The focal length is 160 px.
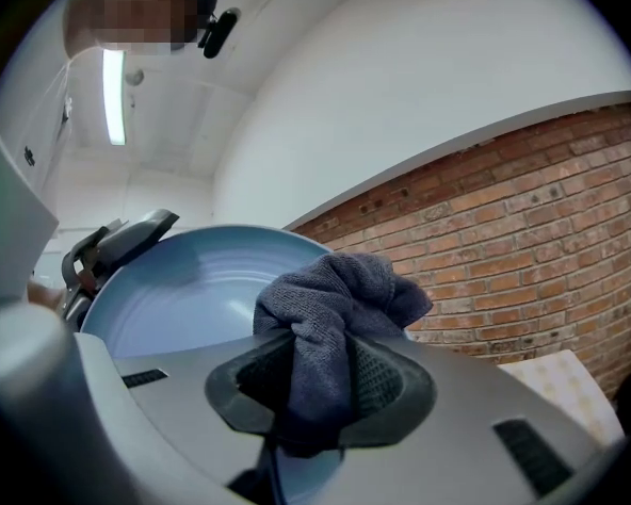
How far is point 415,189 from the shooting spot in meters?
0.59

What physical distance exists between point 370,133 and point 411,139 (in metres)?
0.18

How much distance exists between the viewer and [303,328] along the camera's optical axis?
8.5cm

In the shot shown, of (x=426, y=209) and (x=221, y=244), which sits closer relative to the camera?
(x=221, y=244)

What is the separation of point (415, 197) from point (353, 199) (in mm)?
317

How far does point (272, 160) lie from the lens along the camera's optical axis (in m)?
1.11

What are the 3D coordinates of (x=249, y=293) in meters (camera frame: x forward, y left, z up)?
(0.139, 0.059, -0.038)

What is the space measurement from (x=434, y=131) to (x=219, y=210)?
2.79 m

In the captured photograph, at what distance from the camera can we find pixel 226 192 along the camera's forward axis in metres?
2.05

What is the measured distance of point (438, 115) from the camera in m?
0.36

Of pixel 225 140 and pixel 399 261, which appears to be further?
pixel 225 140

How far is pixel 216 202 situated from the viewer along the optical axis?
2.52 meters

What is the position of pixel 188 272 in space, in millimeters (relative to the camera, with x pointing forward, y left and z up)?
(126, 118, -19)

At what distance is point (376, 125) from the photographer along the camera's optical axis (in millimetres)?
527

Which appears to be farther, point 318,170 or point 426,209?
point 318,170

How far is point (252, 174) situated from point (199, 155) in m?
1.99

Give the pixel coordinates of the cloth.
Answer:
(333, 294)

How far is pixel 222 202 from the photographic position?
7.218ft
